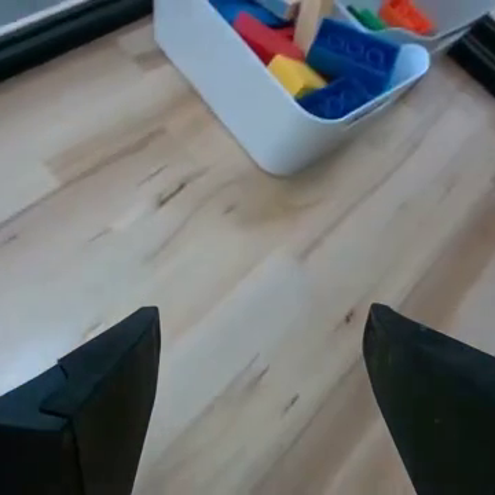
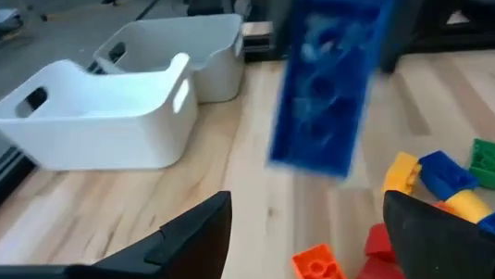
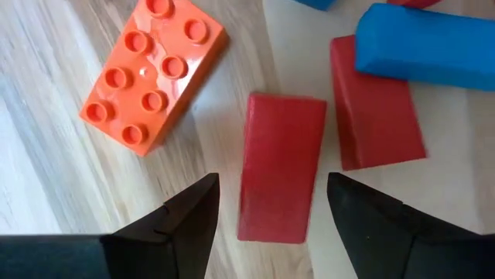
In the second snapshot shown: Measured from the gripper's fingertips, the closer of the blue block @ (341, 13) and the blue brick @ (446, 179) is the blue block.
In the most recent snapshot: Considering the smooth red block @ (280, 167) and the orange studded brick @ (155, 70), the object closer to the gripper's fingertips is the smooth red block.
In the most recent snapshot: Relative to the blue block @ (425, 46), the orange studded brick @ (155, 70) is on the left in the image.
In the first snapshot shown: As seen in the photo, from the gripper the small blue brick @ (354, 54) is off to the right.
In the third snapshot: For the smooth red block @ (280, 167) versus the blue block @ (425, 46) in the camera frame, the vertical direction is down.
